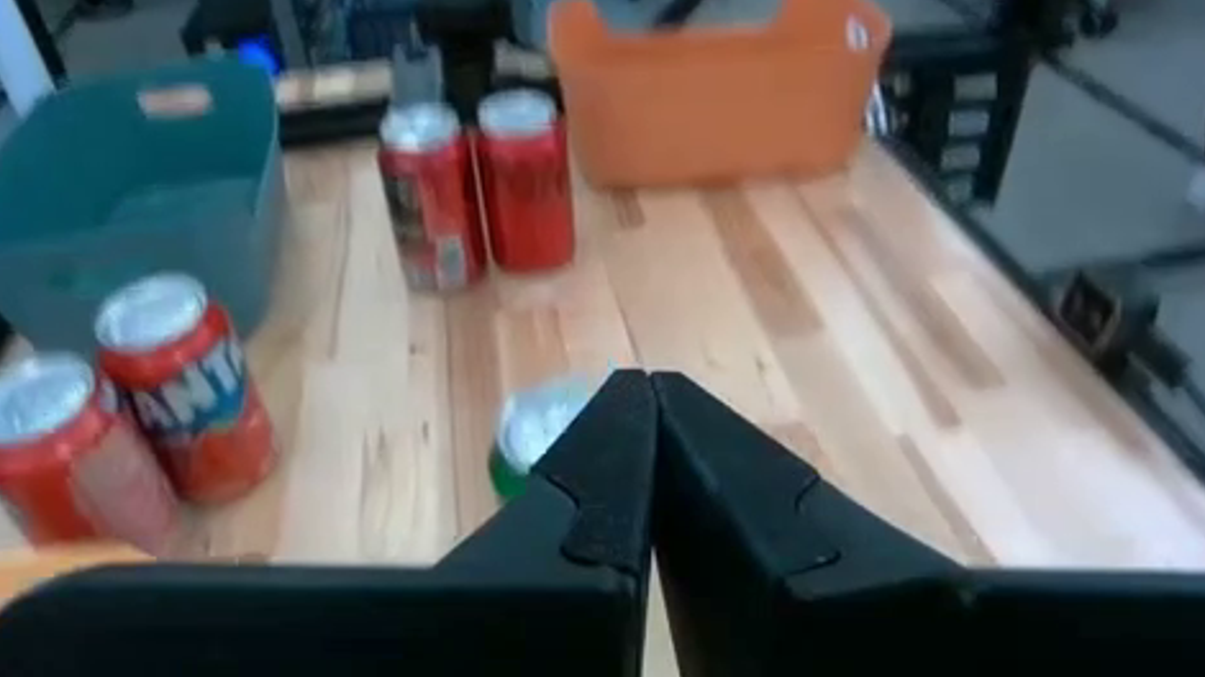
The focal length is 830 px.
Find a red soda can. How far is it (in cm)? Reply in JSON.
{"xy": [170, 347], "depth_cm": 41.2}
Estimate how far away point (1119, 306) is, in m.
0.49
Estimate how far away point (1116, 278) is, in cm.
51.2
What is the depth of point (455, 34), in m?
0.79
